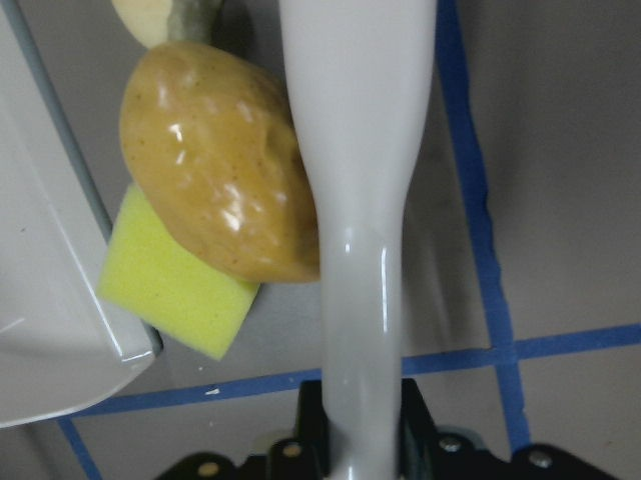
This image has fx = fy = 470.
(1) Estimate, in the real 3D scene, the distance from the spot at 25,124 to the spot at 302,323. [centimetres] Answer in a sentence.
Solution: A straight line from the spot at 25,124 to the spot at 302,323 would be 14.9 centimeters long.
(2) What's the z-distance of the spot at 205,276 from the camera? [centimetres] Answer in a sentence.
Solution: Relative to the camera, the spot at 205,276 sits at a depth of 18.5 centimeters.
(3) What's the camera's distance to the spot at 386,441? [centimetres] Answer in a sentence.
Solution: The picture puts the spot at 386,441 at a depth of 12.5 centimeters.
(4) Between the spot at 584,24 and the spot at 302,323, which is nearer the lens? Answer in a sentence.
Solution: In this photo, of the spot at 302,323 and the spot at 584,24, the one closer to the camera is the spot at 584,24.
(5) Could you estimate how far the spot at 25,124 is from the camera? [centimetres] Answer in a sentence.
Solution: From the look of it, the spot at 25,124 is 20.0 centimeters from the camera.
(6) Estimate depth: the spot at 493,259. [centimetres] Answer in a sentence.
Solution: Seen from the camera, the spot at 493,259 lies at a depth of 18.7 centimeters.
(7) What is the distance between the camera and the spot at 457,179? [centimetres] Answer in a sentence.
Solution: Seen from the camera, the spot at 457,179 lies at a depth of 17.8 centimeters.
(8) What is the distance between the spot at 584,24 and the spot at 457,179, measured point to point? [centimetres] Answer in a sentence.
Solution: The Euclidean distance from the spot at 584,24 to the spot at 457,179 measures 6.5 centimeters.
